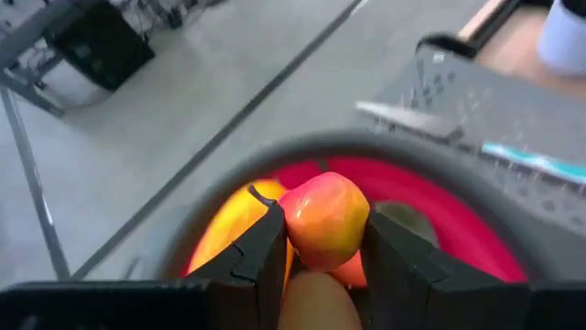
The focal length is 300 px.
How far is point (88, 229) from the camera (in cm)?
170.4
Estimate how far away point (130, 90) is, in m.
2.225
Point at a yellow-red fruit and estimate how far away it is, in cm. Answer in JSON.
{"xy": [326, 220], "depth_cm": 8.7}
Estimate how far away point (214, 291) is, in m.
0.037
